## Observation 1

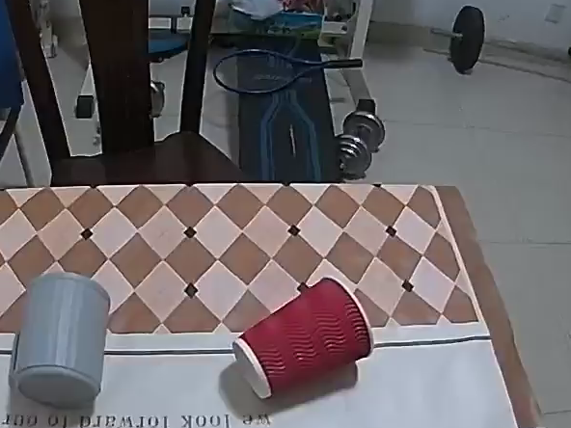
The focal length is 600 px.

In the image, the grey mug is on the left.
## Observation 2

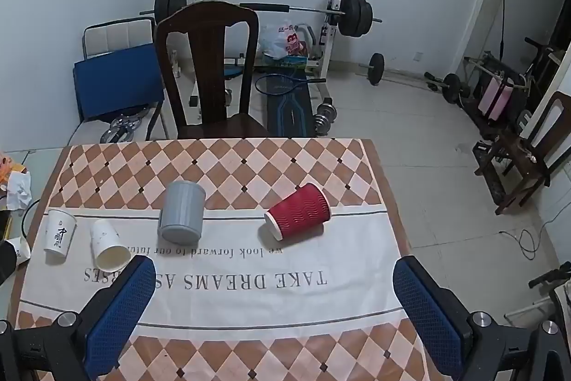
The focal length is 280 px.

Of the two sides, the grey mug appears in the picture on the left.
